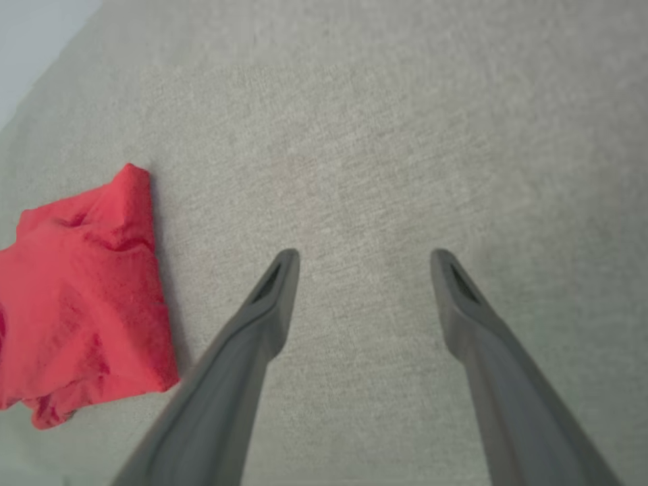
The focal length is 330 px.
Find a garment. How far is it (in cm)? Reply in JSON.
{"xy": [69, 339], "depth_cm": 22.4}
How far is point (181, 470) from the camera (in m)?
0.05
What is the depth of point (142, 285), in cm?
20.8
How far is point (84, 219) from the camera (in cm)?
23.6
